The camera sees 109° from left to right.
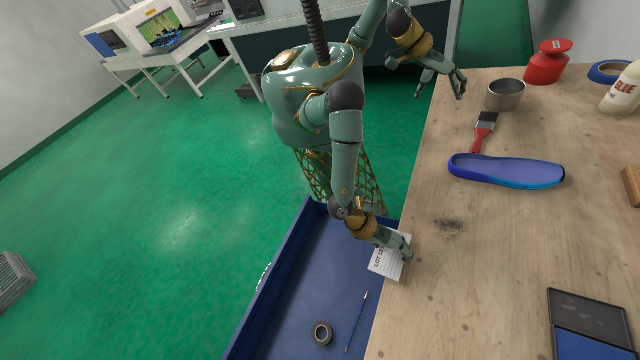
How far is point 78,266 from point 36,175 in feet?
10.101

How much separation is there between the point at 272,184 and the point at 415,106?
63.61 inches

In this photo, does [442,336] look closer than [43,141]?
Yes

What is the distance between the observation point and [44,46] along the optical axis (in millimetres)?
4381

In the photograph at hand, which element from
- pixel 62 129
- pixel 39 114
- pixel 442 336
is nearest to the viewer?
pixel 442 336

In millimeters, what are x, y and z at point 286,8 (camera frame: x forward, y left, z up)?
(2082, 304, 1558)

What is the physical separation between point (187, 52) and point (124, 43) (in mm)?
986

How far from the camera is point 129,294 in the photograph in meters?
1.863

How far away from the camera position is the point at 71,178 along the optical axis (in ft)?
11.276

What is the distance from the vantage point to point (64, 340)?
1.768 m

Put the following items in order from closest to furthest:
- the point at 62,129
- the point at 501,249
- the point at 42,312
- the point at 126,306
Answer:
the point at 501,249
the point at 126,306
the point at 42,312
the point at 62,129

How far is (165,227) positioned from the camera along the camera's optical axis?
2227 mm

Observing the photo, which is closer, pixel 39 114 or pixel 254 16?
pixel 254 16

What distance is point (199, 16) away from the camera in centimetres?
420.7

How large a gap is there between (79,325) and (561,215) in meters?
2.986

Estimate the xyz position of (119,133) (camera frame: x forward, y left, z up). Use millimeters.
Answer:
(3990, 3491, 810)

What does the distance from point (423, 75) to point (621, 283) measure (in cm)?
58.5

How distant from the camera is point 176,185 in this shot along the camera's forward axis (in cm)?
259.7

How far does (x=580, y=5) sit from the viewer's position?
1393 millimetres

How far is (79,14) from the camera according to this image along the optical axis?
4708 mm

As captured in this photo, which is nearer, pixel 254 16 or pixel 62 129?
pixel 254 16

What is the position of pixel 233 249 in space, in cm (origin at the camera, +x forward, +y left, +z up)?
(185.1, 69.9, -56.1)

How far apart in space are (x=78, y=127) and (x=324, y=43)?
6600mm
